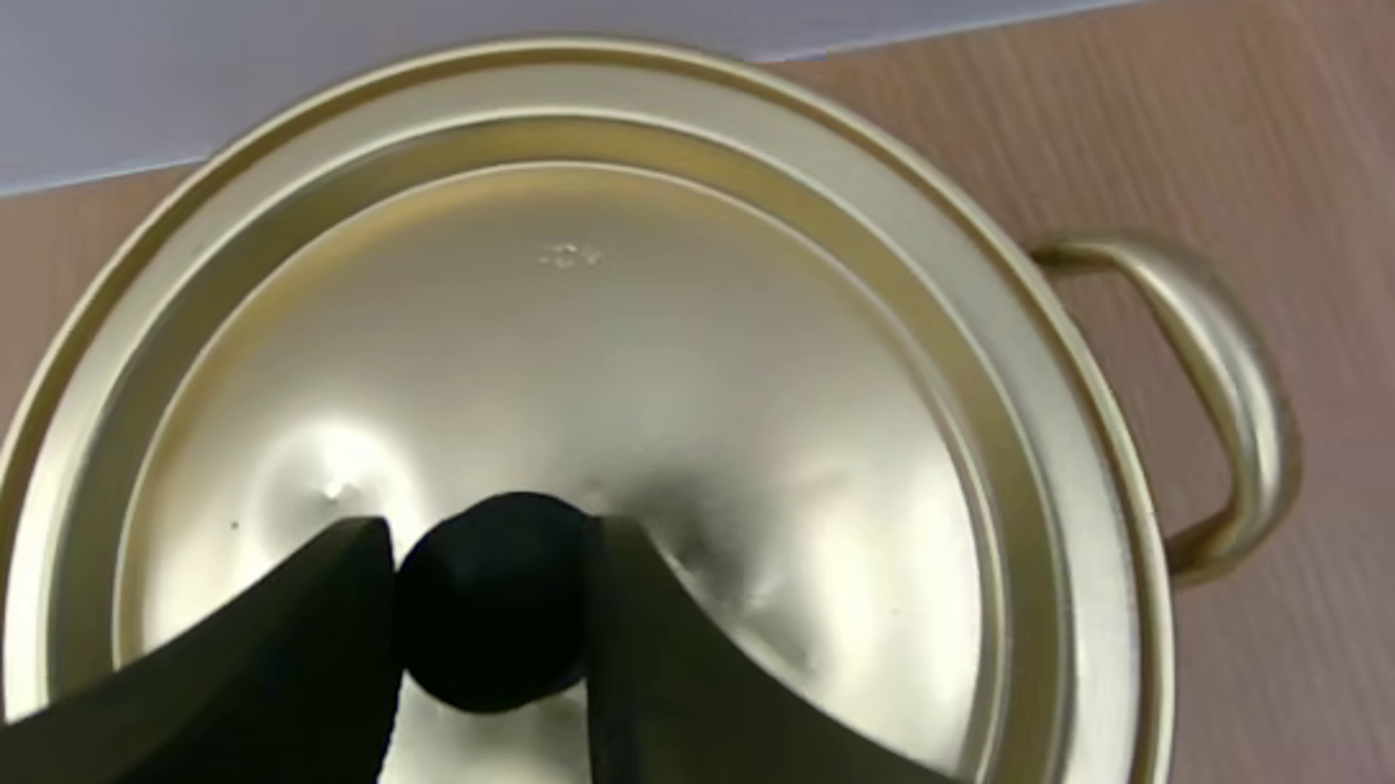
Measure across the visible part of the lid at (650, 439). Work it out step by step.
Actual size ≈ 16.9 cm
Opposite edges: (55, 347), (1139, 515)
Size in the image = sqrt((1139 - 55)^2 + (515 - 347)^2) = 1097 px
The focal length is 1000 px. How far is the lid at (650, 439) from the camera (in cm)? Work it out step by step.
Depth = focal length * actual size / size in the image = 1000 * 16.9 / 1097 = 15.4 cm
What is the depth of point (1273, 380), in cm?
12.7
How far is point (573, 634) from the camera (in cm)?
12.1
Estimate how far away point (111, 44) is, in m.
0.20
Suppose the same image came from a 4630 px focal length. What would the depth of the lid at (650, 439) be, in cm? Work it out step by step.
Depth = focal length * actual size / size in the image = 4630 * 16.9 / 1097 = 71.3 cm
